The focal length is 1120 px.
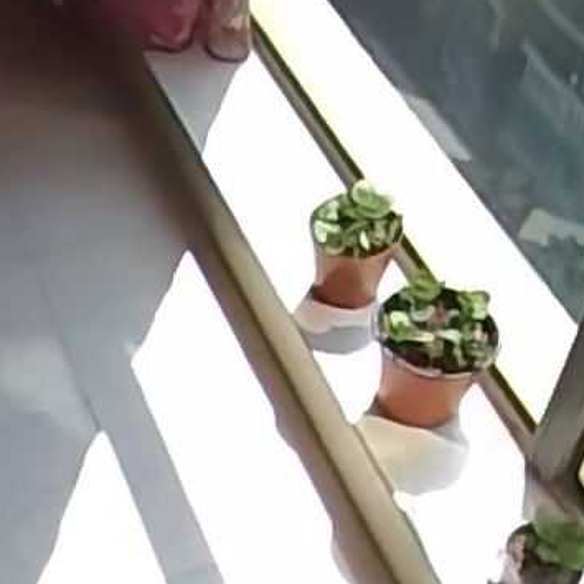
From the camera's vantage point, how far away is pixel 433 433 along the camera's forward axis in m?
1.371

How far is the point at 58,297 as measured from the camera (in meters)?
1.676

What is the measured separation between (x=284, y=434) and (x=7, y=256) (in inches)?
21.58

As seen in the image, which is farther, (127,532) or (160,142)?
(160,142)

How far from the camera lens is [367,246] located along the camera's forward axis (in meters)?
1.447

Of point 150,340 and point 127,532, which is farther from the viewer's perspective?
point 150,340

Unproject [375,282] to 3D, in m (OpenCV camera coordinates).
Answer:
(0.109, -0.011, 1.498)

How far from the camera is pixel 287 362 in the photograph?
4.952 ft

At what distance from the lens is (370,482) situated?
1.363 meters

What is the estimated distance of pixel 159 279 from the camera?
171.4cm

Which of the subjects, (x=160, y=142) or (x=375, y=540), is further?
(x=160, y=142)

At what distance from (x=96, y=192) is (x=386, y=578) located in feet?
2.695

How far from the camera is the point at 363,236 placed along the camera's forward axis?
143.6 cm

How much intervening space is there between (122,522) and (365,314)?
0.422m

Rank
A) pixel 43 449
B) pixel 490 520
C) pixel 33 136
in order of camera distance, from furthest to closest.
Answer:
1. pixel 33 136
2. pixel 43 449
3. pixel 490 520

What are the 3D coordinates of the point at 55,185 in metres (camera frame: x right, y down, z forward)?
(-0.392, -0.177, 1.848)

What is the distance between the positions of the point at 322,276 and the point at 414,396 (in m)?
0.235

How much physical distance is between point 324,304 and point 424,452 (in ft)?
0.868

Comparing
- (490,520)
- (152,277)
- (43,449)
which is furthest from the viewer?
(152,277)

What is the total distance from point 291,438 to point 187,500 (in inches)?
6.56

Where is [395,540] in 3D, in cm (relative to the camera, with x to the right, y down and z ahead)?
(12.3, 29.5, 133.2)

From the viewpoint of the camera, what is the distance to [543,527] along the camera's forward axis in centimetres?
121.0

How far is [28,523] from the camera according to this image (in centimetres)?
139.5
